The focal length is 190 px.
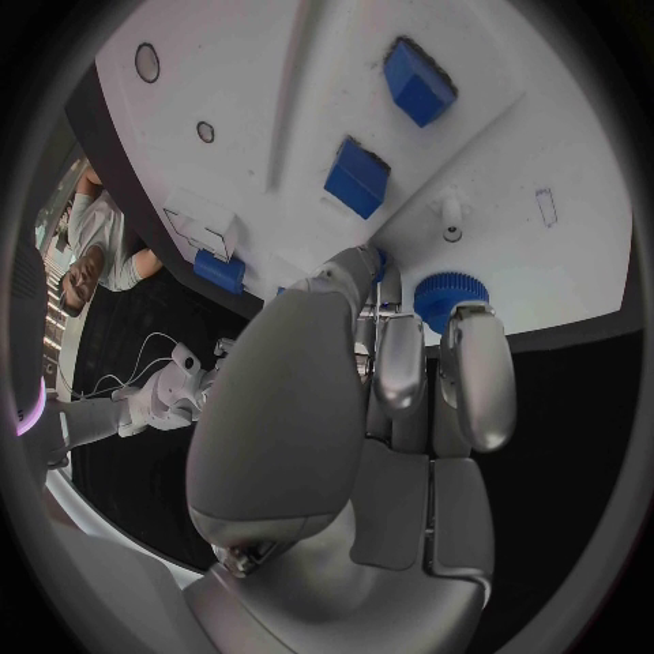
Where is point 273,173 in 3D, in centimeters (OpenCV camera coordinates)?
(-3.2, -7.2, 8.9)

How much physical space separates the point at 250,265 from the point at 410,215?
0.183 m

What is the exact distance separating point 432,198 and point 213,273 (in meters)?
0.220

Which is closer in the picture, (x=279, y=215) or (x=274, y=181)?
(x=274, y=181)

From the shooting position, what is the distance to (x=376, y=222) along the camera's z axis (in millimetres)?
91

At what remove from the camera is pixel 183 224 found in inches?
4.98

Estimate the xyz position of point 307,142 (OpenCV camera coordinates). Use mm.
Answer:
(-10, -67, 66)

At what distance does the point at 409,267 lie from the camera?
0.121 m

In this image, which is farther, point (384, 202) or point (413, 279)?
point (413, 279)

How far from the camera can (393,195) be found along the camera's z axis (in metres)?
0.074

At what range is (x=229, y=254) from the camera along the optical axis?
0.157 m

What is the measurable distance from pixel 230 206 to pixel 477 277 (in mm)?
189

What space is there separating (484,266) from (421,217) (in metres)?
0.051

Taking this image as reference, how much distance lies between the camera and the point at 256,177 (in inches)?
3.44

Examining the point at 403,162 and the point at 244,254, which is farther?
the point at 244,254

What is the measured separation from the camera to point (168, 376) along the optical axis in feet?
0.835

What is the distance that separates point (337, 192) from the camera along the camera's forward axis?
0.213ft

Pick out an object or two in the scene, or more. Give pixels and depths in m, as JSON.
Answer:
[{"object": "round blue gear", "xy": [450, 294], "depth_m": 0.108}]
